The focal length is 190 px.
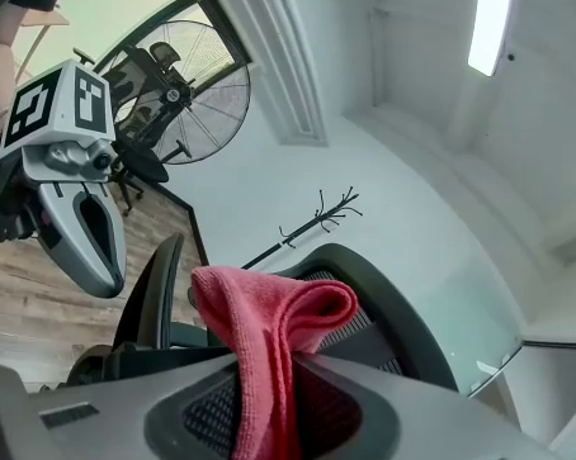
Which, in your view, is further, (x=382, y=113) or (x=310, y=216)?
(x=382, y=113)

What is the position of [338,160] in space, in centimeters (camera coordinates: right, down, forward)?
(56.6, -79.8, 213.2)

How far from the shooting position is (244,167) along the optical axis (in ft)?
8.397

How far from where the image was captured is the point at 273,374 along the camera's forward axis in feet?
0.229

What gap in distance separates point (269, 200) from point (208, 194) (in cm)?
101.0

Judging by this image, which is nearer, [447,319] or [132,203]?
[447,319]

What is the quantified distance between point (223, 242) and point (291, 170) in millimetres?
1160

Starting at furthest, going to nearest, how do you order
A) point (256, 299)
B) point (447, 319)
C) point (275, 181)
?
point (275, 181), point (447, 319), point (256, 299)

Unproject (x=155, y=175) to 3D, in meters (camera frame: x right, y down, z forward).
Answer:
(-1.142, -0.512, 1.460)

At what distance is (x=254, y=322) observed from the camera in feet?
0.276

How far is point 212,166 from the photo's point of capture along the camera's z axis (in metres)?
2.485

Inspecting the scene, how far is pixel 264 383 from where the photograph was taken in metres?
0.065

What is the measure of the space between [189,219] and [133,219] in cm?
104.9

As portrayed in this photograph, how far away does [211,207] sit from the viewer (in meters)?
2.468

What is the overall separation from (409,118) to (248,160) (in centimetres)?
225.7

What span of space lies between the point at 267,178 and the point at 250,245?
880 mm

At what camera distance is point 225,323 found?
3.54 inches

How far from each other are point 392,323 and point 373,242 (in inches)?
63.34

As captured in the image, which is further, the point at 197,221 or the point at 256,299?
the point at 197,221

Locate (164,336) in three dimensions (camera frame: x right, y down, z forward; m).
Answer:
(-0.105, 0.087, 0.127)

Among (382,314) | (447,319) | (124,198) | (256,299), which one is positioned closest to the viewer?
(256,299)

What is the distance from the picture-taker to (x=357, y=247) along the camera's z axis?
1.625 m

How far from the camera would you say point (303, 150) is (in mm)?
2359
